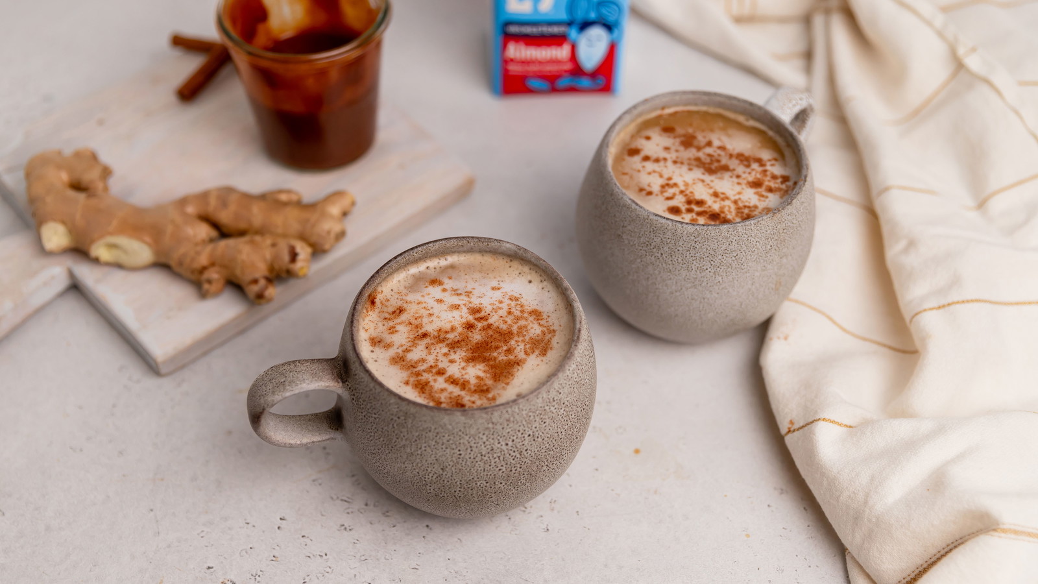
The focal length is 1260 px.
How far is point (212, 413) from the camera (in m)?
0.530
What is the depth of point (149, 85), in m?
0.648
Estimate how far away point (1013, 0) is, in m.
0.666
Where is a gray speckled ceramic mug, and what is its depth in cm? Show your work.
Location: (432, 433)
Edges: (248, 405), (588, 421)
Size in pixels = sqrt((588 - 248)**2 + (421 - 405)**2) = 340 px
Actual size ~ 11.9 cm
Depth = focal length * actual size / size in pixels = 1260 * 11.9 / 340 = 44.1 cm
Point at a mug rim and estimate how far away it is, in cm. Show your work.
Location: (446, 242)
Edges: (346, 326), (579, 300)
Size in pixels = sqrt((579 - 346)**2 + (326 - 300)**2) = 234 px
Actual size ~ 8.7 cm
Depth = focal length * actual size / size in pixels = 1260 * 8.7 / 234 = 46.8 cm
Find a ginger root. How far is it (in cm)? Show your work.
Location: (181, 226)
Edges: (31, 202), (337, 242)
Size in pixels = sqrt((337 - 31)**2 + (242 - 202)**2) = 309 px
Actual size ~ 13.7 cm
Depth = focal length * actual size / size in pixels = 1260 * 13.7 / 309 = 55.9 cm
